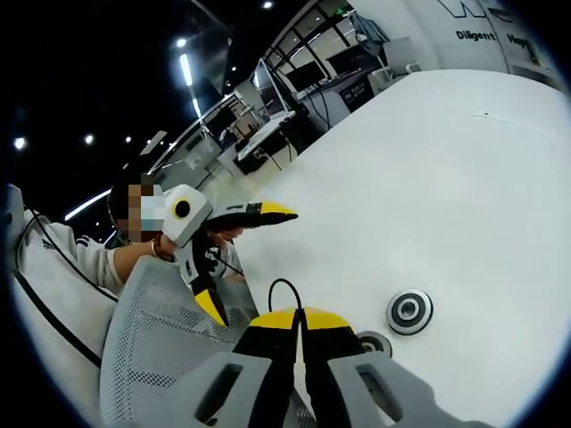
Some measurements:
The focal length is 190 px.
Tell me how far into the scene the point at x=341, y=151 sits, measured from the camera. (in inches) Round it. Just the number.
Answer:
17
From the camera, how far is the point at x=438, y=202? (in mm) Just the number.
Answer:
188
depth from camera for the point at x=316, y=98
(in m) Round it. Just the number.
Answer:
1.84
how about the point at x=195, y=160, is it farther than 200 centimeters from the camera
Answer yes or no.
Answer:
yes
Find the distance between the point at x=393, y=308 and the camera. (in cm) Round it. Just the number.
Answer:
14
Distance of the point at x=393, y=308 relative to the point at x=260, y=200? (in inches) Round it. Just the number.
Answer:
17
